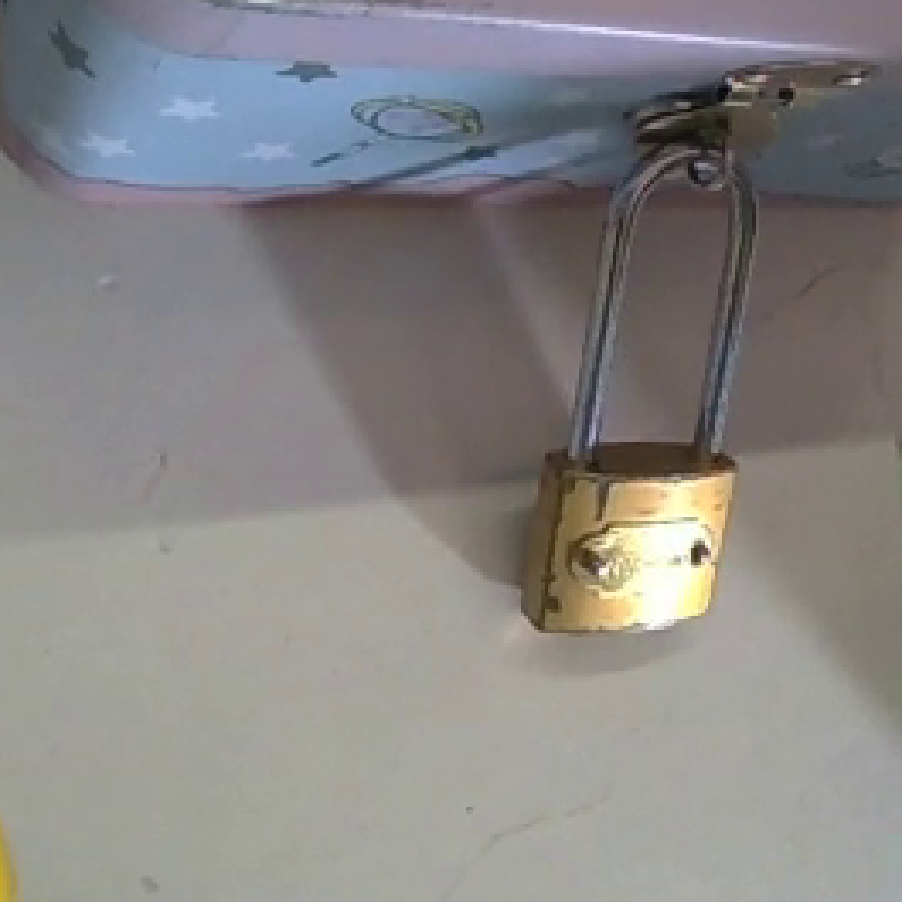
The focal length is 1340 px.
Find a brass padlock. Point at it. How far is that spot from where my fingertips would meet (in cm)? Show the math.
Where the fingertips would meet: pixel (674, 840), depth ≈ 9.4 cm
Brass padlock: pixel (631, 515), depth ≈ 19.4 cm
Ahead = object depth - fingertip depth = 19.4 - 9.4 = 10.0 cm
Right of the fingertips ≈ -0.5 cm
Down from the fingertips ≈ -1.0 cm
Distance = √(ahead² + right² + down²) = √(10.0² + (-0.5)² + (-1.0)²) = 10.1 cm
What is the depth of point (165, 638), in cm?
17.6
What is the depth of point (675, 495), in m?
0.196
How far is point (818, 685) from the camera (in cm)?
23.1
